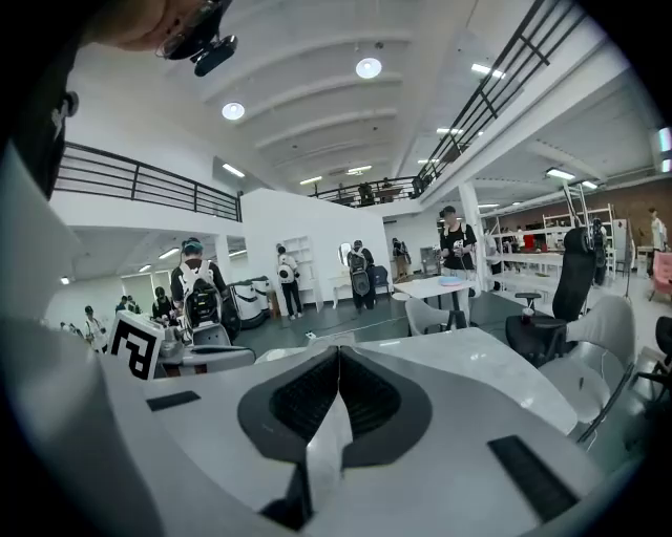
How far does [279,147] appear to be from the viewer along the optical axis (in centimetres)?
536.3

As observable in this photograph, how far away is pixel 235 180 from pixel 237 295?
523.2cm

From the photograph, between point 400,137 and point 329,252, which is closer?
point 329,252

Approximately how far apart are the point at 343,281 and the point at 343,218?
161.7 cm

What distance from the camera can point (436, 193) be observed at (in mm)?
3946

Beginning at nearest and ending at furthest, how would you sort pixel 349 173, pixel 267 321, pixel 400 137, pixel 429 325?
pixel 429 325
pixel 267 321
pixel 400 137
pixel 349 173

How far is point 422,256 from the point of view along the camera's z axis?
20.207ft

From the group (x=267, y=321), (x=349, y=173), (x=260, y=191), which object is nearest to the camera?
(x=267, y=321)

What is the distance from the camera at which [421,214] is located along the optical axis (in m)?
6.050

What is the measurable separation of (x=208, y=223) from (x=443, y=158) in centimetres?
638.2

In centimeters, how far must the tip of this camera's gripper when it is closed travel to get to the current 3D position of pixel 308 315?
376.1

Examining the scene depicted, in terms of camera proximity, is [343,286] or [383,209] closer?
[343,286]

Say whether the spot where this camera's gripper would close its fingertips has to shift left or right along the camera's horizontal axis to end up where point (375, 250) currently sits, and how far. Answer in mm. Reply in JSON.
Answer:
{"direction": "right", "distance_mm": 918}

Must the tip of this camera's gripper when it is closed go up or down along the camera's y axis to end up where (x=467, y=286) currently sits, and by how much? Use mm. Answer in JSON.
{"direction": "down", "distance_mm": 129}

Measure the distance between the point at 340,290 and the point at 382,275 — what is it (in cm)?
113.2

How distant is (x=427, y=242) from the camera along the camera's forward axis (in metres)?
6.132

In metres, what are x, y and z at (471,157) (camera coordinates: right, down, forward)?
(2.513, -2.093, 2.121)

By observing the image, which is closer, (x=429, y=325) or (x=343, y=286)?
(x=429, y=325)

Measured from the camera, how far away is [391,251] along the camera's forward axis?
20.384 feet

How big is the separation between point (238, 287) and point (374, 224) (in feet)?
11.795

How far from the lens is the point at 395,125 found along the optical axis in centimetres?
495.2

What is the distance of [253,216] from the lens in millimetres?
4163

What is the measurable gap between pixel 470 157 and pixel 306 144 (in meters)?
5.992

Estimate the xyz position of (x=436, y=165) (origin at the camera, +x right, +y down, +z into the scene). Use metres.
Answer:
(3.109, -3.309, 4.125)

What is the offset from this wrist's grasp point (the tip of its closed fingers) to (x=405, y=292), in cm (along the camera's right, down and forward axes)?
(67.4, 19.4, 141.8)

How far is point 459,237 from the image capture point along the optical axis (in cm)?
167.0

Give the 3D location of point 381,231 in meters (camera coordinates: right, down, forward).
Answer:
(1.081, -0.940, 3.956)
